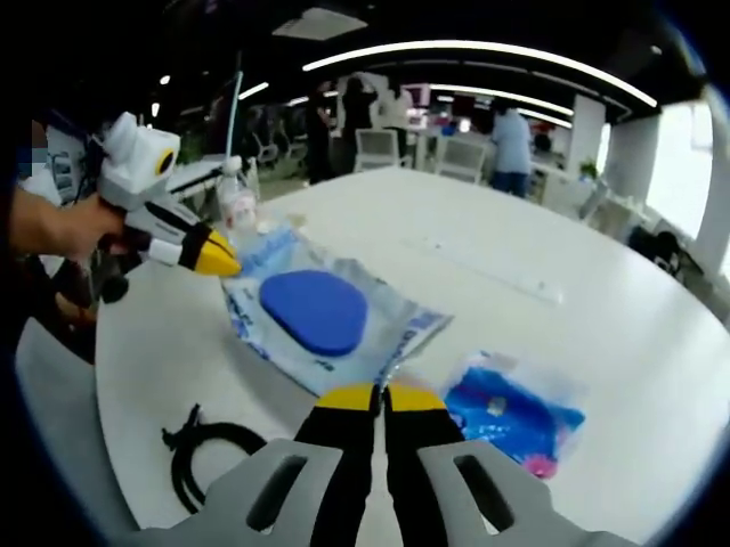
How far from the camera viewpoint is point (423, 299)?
310 mm

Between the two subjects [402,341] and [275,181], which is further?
[275,181]

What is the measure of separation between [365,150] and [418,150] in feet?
4.080

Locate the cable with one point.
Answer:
(204, 450)

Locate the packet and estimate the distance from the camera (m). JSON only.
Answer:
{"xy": [313, 315], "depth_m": 0.181}

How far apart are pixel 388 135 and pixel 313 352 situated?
250.5 centimetres

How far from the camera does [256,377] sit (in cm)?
20.8

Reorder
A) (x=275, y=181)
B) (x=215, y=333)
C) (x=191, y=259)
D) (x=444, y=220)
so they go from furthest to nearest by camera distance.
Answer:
1. (x=275, y=181)
2. (x=444, y=220)
3. (x=215, y=333)
4. (x=191, y=259)

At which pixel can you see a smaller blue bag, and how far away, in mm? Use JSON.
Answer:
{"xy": [513, 414], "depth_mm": 161}

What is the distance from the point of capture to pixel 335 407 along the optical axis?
8.5cm

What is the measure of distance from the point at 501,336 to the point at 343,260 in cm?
20.3

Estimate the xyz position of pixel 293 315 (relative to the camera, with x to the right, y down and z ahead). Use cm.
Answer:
(-6.4, 3.0, 18.1)

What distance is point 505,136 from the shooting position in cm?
182.6

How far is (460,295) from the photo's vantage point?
0.316 meters

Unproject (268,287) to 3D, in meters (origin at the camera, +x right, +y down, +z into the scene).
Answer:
(-0.098, 0.009, 0.209)

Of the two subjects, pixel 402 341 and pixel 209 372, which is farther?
pixel 209 372

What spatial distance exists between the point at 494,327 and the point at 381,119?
10.568 feet

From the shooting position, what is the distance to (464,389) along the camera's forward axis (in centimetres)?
17.7

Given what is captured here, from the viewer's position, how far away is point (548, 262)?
0.393 meters

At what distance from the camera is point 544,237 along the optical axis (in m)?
0.487
